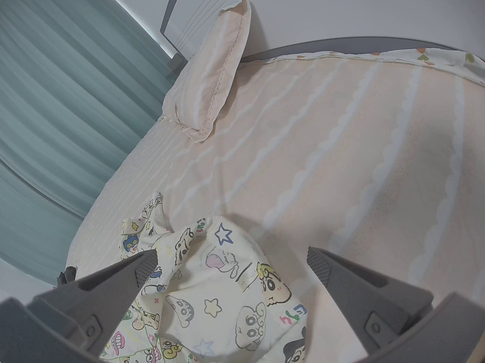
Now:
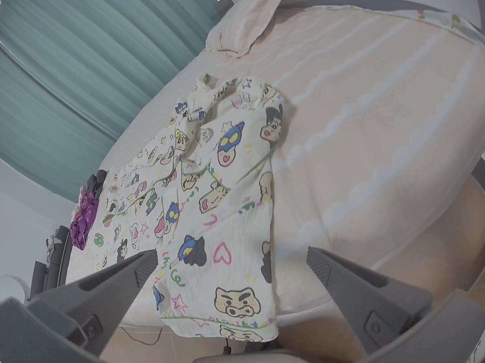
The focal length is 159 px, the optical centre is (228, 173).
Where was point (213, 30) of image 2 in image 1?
[169, 95]
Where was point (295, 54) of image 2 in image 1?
[285, 151]
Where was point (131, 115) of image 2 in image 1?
[95, 188]
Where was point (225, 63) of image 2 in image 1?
[186, 148]
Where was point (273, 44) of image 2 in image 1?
[243, 122]
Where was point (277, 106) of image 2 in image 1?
[300, 331]
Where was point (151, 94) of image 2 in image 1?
[113, 166]
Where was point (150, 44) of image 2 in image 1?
[106, 111]
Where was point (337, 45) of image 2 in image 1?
[346, 133]
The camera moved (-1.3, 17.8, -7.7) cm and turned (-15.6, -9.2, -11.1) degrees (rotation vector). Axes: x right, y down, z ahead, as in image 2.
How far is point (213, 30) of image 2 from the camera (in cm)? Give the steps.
In image 1: (169, 95)
Lens distortion: too large to triangulate
Estimated depth ~ 71.4 cm
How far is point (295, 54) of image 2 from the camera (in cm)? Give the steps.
In image 1: (285, 151)
Lens distortion: too large to triangulate
Estimated depth ~ 26.8 cm
